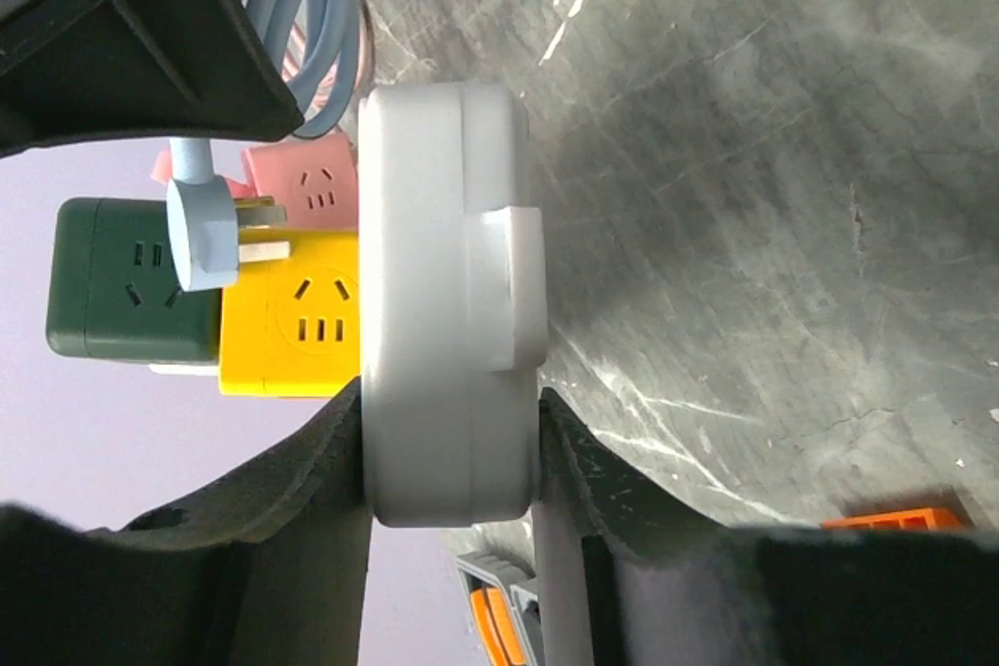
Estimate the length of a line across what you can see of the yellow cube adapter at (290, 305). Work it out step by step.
True span ≈ 5.8 cm
Endpoints: (287, 397), (294, 231)
Span in the image = √((294 - 287)² + (397 - 231)²) = 166 px
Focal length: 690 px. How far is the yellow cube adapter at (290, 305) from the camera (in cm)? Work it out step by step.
Depth = focal length · true span / span in the image = 690 · 5.8 / 166 = 24.1 cm
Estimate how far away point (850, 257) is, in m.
0.155
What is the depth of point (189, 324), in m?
0.234
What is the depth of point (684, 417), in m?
0.234
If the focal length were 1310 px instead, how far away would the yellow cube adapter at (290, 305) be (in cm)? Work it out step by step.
Depth = focal length · true span / span in the image = 1310 · 5.8 / 166 = 45.8 cm
